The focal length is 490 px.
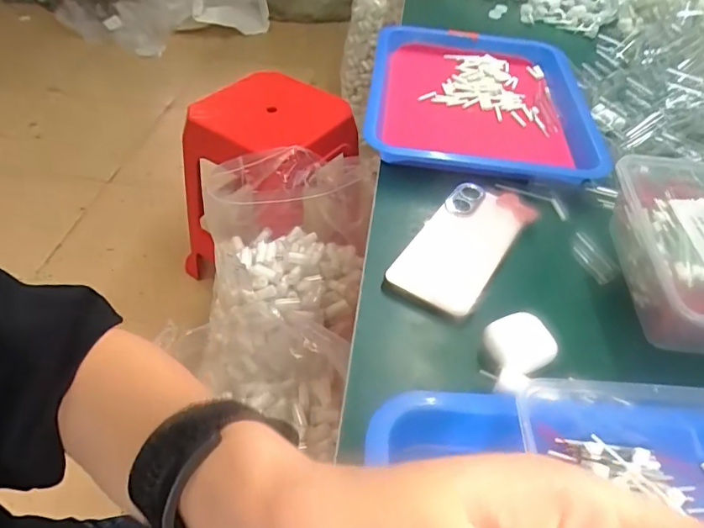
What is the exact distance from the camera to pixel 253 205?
944 millimetres

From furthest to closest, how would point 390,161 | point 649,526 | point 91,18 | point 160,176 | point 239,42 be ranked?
point 239,42, point 91,18, point 160,176, point 390,161, point 649,526

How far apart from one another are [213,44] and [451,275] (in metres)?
2.297

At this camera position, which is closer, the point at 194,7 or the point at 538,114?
the point at 538,114

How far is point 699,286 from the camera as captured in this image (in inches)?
13.47

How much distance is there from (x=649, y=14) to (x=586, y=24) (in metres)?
0.107

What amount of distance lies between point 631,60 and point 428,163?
1.406ft

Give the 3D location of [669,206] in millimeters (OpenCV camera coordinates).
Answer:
(249, -45, 382)

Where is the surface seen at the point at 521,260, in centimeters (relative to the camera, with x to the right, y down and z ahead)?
(14.8, -0.3, 42.7)

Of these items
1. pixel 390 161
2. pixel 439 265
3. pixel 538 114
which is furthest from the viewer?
pixel 538 114

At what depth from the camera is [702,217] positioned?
373 mm

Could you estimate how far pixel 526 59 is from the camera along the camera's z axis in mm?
716

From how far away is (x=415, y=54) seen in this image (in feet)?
2.232

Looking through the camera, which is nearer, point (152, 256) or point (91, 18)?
point (152, 256)

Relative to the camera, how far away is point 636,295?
0.389m

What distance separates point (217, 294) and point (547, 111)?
641 millimetres

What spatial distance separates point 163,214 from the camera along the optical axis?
1381 millimetres

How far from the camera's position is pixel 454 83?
65.6 cm

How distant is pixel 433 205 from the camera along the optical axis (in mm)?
466

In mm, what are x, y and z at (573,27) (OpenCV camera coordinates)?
(375, -401, 827)

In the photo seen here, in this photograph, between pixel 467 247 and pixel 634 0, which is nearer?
pixel 467 247

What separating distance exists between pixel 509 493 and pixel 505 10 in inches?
36.92

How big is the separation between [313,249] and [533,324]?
56.9cm
